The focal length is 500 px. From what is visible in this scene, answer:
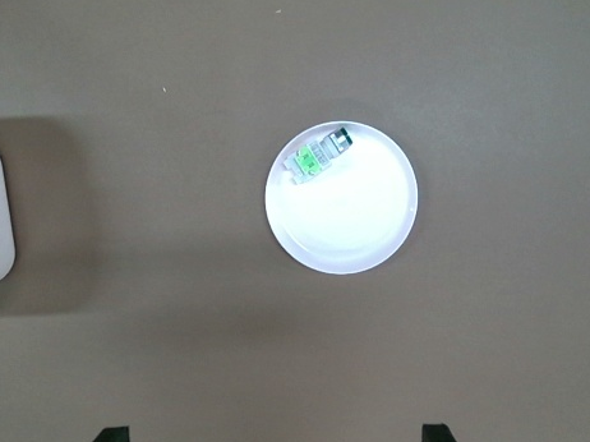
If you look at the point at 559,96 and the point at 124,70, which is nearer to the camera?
the point at 559,96

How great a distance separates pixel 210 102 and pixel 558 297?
1.631ft

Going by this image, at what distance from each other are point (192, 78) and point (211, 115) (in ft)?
0.16

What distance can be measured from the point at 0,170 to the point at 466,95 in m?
0.59

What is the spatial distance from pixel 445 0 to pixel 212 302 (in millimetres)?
463

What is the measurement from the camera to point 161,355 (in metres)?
0.66

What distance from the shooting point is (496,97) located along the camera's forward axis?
58.9 centimetres

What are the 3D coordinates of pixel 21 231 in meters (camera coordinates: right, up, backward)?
(-0.362, -0.015, -0.660)

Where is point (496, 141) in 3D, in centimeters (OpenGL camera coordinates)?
(24.2, 9.6, -59.3)

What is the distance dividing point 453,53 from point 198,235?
15.06 inches

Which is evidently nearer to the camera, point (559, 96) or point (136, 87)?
point (559, 96)

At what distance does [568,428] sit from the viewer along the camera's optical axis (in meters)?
0.62

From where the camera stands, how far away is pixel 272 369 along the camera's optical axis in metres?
0.65

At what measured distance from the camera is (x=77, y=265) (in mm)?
658

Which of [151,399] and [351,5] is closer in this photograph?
[351,5]

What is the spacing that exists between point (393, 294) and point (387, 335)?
55mm

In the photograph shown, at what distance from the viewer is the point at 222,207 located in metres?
0.63

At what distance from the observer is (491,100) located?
590 mm

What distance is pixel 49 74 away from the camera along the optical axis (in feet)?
2.09

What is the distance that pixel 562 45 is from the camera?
0.58m

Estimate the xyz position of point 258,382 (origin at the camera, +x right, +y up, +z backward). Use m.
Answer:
(-0.049, -0.216, -0.650)
